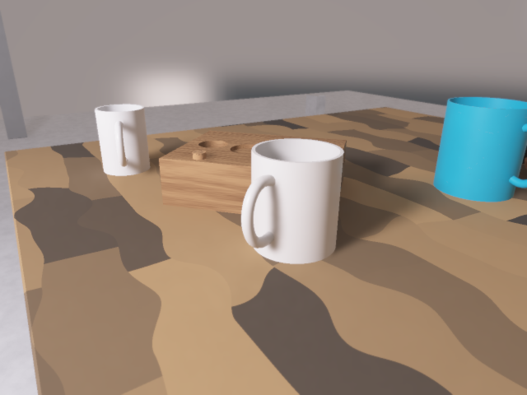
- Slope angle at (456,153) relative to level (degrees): 90 deg
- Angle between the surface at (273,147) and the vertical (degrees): 0 deg
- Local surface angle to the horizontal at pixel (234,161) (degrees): 2 deg
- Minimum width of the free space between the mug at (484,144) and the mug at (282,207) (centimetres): 20.9 cm
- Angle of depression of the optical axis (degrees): 22 deg
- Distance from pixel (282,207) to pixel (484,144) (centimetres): 29.2 cm
